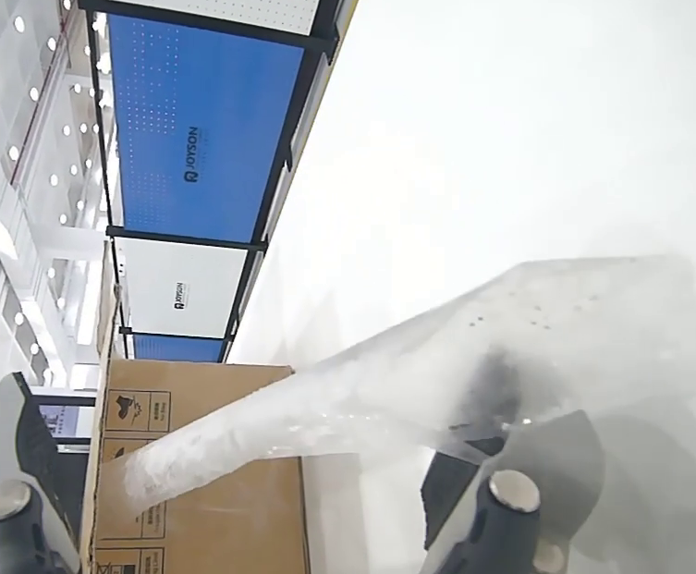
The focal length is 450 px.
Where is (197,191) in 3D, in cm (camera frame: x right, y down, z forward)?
(-84.6, -50.3, 244.3)

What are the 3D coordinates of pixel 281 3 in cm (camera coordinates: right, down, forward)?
(-31.9, -131.0, 215.4)

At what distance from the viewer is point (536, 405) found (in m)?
0.089

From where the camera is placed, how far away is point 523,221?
0.155 metres

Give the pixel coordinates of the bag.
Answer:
[428,366]

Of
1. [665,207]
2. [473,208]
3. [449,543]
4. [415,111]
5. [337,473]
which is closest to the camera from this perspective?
[449,543]

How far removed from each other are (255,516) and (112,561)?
0.332ft

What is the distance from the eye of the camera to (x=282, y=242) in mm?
488

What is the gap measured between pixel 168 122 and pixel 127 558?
7.212ft

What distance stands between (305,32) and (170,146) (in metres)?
0.874

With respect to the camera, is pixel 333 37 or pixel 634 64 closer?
pixel 634 64

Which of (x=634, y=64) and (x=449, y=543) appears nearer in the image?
(x=449, y=543)

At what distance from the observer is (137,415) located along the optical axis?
304 millimetres

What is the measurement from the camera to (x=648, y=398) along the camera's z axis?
4.38 inches

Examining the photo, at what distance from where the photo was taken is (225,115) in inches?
85.08

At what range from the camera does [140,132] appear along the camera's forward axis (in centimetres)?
209.9

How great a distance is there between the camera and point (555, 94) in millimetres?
146

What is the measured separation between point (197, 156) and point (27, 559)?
2.440m
